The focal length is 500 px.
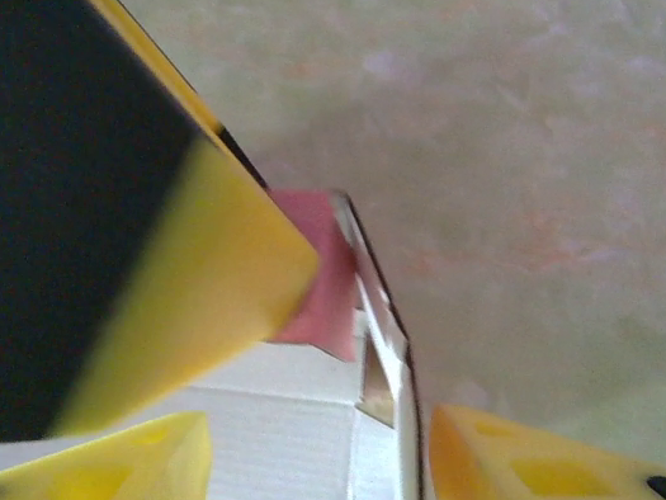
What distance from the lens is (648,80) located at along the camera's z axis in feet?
0.730

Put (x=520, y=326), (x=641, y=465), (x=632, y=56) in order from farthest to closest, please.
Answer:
(x=632, y=56) → (x=520, y=326) → (x=641, y=465)

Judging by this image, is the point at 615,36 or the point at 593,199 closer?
the point at 593,199

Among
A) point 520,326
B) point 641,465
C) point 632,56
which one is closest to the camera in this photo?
point 641,465

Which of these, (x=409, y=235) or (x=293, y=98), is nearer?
(x=409, y=235)

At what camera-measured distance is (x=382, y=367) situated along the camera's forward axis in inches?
7.90

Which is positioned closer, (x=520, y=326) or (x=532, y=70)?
(x=520, y=326)

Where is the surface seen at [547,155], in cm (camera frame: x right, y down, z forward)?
(9.4, -4.1, 21.9)

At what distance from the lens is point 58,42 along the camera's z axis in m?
0.037

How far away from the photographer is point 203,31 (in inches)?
10.87

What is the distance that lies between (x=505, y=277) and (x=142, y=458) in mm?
167

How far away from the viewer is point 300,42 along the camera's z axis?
0.262m

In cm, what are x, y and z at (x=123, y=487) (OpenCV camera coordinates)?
(-2.7, 3.1, 6.4)

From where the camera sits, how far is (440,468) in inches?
3.47

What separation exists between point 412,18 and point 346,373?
18.2 centimetres

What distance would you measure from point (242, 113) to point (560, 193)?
156 mm

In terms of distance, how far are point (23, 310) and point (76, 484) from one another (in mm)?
40

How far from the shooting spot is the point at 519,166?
0.219 meters

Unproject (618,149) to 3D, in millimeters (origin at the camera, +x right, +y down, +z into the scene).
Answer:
(122, -43, 214)

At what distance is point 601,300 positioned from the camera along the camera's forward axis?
0.196m

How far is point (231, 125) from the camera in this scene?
0.825 ft

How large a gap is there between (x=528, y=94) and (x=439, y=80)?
4.1 cm

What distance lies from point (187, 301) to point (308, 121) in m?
0.203
